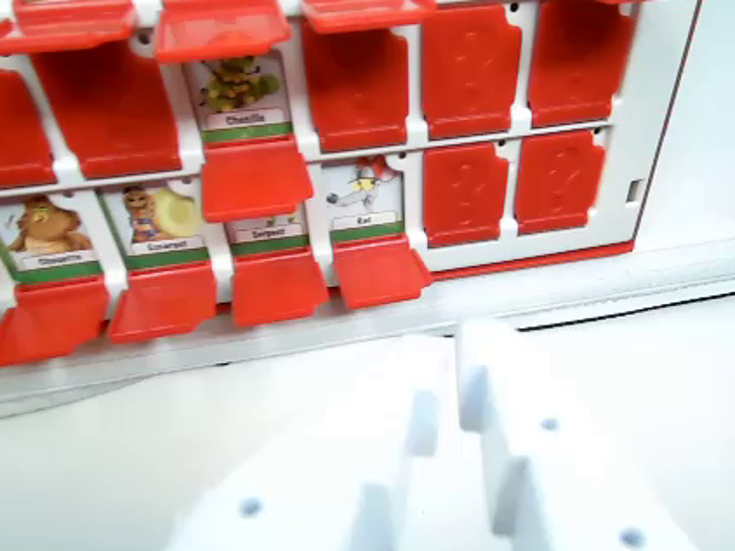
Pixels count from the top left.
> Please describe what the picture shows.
A white gripper is positioned over a white surface in front of a game board with red flaps, some of which are open to reveal cards with cartoon animals.
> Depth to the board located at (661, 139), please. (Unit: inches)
Roughly 7.5 inches.
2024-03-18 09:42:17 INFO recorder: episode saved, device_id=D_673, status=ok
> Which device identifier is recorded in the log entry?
The recorded device identifier is D_673.
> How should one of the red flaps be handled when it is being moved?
Tilt it gently about its hinge.
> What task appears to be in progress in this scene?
A robot or hand-held gripper appears to be operating the flaps of a picture-card guessing game.
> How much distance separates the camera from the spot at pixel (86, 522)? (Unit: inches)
Roughly 8.1 inches.
